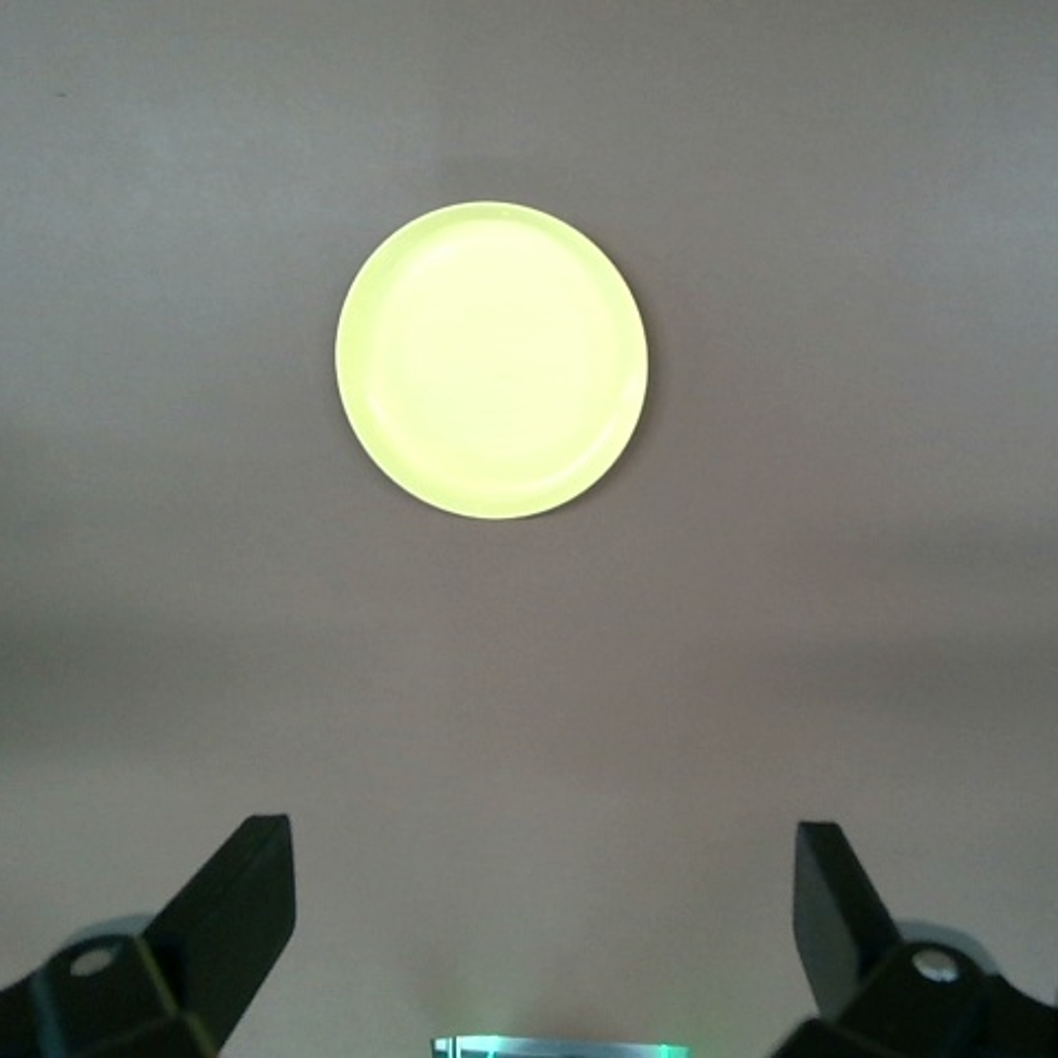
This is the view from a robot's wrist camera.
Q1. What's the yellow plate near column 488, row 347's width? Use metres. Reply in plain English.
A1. Width-wise, the yellow plate near column 488, row 347 comes in at 0.181 metres.

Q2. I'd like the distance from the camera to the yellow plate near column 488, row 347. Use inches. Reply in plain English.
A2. The yellow plate near column 488, row 347 is at a depth of 20.0 inches.

